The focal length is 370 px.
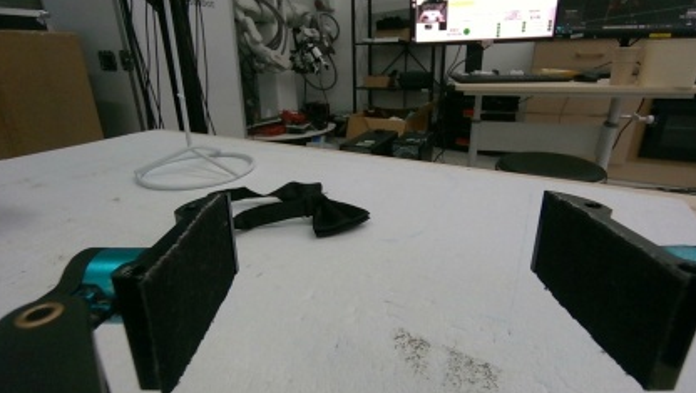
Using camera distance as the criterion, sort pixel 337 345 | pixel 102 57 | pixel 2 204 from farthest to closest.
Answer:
pixel 102 57 → pixel 2 204 → pixel 337 345

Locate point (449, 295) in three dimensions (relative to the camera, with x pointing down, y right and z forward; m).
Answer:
(0.058, 0.060, 0.214)

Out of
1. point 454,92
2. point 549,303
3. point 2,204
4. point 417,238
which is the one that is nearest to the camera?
point 549,303

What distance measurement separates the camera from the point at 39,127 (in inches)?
64.44

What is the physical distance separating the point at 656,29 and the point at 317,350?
73.57 inches

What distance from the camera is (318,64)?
2929 millimetres

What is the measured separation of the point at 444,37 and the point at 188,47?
107.6cm

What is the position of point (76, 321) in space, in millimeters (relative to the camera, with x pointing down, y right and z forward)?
(18, -39, 51)

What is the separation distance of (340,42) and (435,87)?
943 millimetres

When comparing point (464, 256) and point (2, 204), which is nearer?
point (464, 256)

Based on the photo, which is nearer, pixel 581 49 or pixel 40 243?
pixel 40 243

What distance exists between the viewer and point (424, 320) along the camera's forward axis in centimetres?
19.5

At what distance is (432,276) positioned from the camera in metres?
0.23

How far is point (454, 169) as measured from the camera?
431 mm

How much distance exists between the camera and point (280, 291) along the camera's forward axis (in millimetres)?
221

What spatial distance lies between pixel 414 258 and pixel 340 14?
3292mm

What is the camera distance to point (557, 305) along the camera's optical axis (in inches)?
7.98

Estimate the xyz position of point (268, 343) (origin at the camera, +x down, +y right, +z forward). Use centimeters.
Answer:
(7.4, -4.0, 18.1)

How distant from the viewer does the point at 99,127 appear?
1.85 metres

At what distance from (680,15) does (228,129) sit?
2386mm

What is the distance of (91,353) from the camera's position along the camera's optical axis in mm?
47

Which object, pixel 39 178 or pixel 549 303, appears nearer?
pixel 549 303

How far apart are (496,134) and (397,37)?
1.52m
